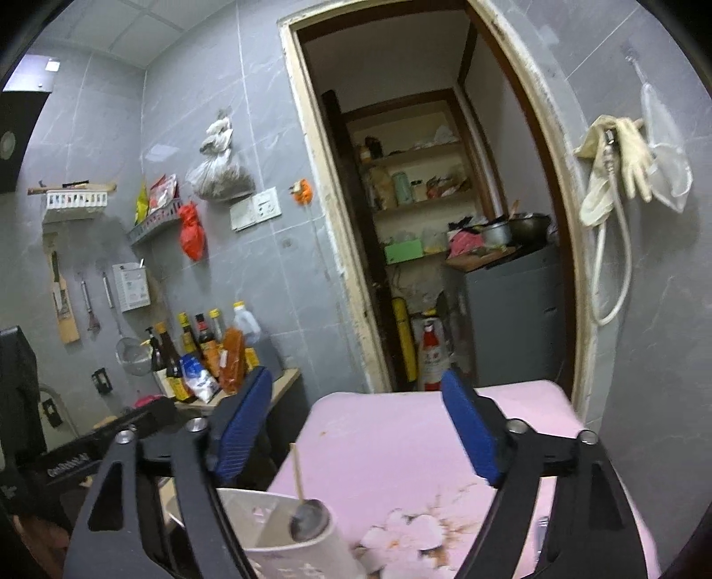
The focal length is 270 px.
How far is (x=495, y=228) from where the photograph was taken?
122.4cm

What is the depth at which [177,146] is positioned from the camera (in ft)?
2.495

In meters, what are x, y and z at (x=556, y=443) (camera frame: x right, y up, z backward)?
(0.069, -0.049, -0.063)

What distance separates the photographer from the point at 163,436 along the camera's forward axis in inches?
2.78

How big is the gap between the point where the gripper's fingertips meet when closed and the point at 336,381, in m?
0.733

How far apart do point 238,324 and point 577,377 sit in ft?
3.754

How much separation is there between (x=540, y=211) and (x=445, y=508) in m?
1.316

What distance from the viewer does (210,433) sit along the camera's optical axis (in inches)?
2.89

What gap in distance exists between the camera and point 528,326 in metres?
1.011

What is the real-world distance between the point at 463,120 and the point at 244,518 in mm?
2233

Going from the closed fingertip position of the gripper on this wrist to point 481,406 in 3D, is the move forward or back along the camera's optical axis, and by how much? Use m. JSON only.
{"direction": "back", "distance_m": 0.043}

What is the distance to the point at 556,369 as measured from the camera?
3.371 ft

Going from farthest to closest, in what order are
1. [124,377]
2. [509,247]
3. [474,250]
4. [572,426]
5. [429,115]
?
[429,115]
[474,250]
[509,247]
[124,377]
[572,426]

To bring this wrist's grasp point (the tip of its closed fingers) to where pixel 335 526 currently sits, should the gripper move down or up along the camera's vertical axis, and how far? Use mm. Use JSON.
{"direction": "down", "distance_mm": 149}

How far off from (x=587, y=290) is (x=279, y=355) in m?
0.994

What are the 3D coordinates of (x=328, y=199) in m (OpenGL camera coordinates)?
(-0.069, 0.269, -0.718)

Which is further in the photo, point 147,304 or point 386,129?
point 386,129

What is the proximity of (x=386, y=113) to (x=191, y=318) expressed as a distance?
1885 mm

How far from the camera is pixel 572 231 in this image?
1.986ft

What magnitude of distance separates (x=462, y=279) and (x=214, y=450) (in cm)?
112.1

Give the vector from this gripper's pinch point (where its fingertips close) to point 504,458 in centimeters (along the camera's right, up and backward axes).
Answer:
(4.6, -1.4, 6.5)

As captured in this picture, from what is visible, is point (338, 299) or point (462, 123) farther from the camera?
point (462, 123)

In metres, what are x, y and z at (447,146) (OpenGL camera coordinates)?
(0.691, 1.104, -1.705)

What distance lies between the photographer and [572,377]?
2.400 ft

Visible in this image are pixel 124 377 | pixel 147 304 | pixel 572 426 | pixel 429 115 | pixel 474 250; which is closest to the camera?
pixel 572 426

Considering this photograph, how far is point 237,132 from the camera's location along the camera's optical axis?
0.707 metres

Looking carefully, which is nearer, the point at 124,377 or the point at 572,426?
the point at 572,426
